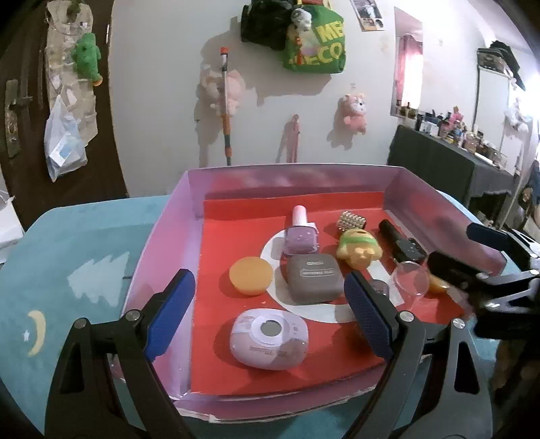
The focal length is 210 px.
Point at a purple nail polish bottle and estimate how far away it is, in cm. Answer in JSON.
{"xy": [300, 236], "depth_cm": 20.8}
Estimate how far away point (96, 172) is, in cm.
77.2
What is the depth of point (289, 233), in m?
0.21
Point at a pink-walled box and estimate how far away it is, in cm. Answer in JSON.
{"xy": [419, 209], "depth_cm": 24.4}
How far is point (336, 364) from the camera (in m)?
0.12
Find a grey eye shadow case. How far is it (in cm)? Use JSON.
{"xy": [314, 276], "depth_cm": 16.7}
